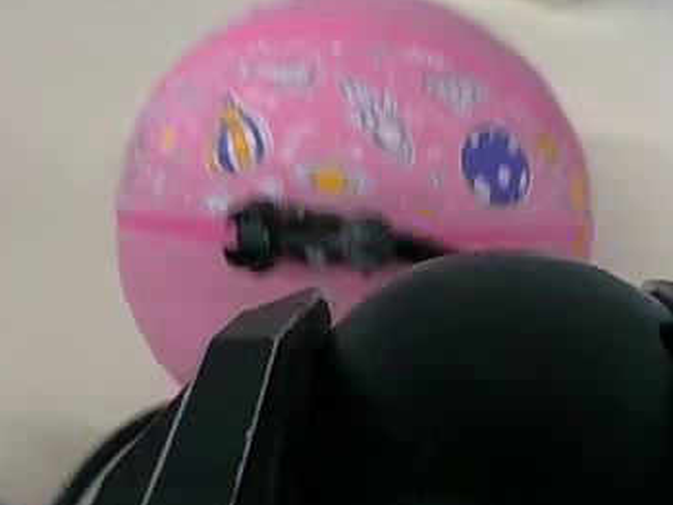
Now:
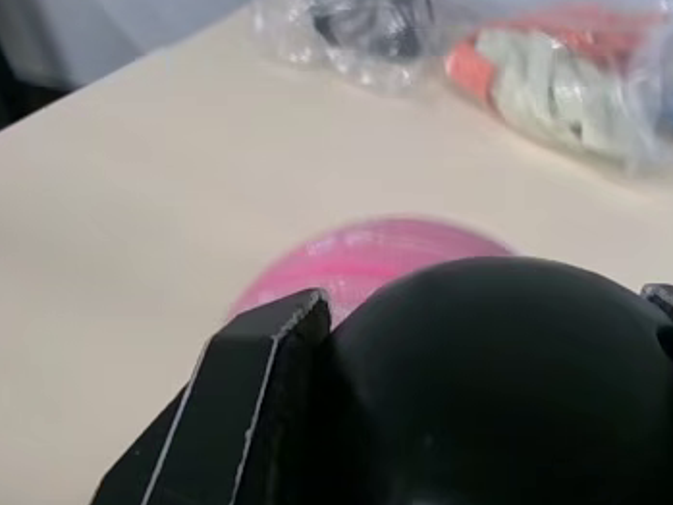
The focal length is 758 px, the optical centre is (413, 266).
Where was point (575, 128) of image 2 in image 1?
out of view
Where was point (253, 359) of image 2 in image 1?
on the gripper
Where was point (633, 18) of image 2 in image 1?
out of view
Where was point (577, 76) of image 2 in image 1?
out of view
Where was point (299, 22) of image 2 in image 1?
out of view
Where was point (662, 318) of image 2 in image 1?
on the gripper
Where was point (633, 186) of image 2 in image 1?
[577, 11]
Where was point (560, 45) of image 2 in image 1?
out of view
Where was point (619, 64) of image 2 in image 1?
out of view
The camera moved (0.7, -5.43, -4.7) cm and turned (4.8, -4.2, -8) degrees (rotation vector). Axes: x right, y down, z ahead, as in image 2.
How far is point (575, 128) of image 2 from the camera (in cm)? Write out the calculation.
Match in image 1: out of view, so can't triangulate
Depth ≈ 59.9 cm
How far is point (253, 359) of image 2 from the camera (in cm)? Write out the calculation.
Match in image 1: it moves with the camera, so can't triangulate
Depth ≈ 7.4 cm
